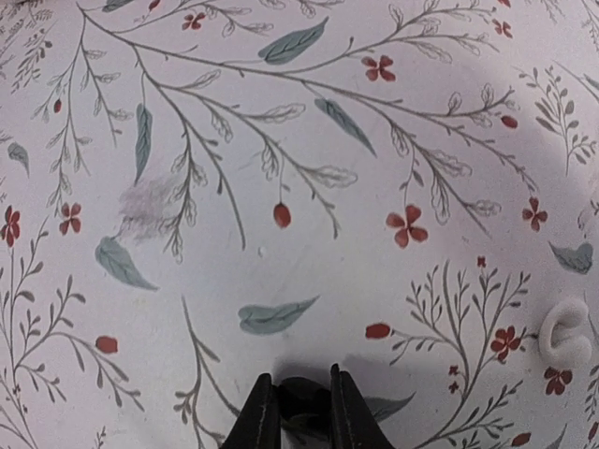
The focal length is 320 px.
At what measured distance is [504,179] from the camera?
4.05 inches

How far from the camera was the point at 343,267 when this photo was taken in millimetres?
102

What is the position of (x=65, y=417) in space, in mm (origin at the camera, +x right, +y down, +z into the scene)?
(-105, 87, 97)

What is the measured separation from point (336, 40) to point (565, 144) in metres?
0.110

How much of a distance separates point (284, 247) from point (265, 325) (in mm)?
26

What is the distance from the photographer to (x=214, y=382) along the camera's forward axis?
0.320 ft

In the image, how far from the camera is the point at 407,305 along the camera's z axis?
98 millimetres

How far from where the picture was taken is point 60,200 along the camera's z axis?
0.112 meters

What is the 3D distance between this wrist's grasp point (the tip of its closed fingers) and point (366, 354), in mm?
22

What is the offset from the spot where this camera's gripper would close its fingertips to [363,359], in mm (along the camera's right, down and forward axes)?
(19, -8, 3)

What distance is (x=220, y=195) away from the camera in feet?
0.353

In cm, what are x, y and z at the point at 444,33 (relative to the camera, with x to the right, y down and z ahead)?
(6.3, -8.4, 11.4)

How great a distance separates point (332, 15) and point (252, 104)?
56mm

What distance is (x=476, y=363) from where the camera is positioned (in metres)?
0.093

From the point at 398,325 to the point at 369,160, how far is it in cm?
5.6

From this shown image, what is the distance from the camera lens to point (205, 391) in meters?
0.097

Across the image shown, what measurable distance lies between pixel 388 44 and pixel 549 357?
0.140 meters

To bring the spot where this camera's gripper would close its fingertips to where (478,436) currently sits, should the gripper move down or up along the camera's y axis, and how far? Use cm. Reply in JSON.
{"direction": "down", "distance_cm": 2.8}

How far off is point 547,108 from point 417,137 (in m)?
0.071

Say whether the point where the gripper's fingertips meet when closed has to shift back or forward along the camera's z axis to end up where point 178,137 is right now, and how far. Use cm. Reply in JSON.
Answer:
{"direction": "forward", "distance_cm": 1.9}

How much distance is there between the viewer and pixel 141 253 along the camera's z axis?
0.106 meters

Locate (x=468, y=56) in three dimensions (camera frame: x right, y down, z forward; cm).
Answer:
(7.2, -7.2, 11.2)
